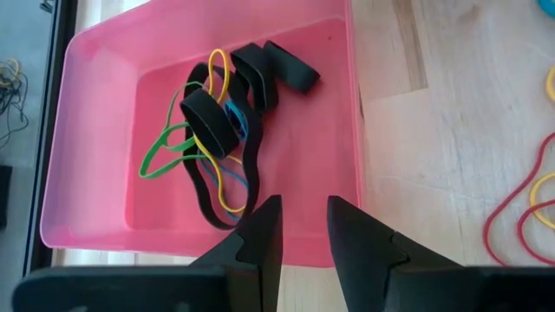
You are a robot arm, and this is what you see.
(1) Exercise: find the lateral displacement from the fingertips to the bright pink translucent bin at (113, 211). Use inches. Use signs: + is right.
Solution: -6.8
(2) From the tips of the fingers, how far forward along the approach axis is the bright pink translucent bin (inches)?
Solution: 5.4
